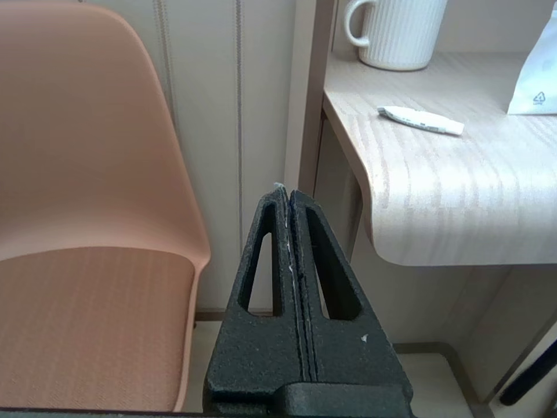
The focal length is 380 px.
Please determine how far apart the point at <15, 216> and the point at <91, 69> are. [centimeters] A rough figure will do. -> Roughly 28 cm in a straight line.
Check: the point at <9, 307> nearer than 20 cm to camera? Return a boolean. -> False
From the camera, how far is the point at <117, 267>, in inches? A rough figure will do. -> Maybe 22 in.
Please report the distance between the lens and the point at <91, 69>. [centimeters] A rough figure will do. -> Around 52 cm.
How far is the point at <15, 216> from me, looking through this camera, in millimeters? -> Close to 600 mm.
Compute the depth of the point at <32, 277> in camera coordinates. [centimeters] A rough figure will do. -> 54 cm, roughly.
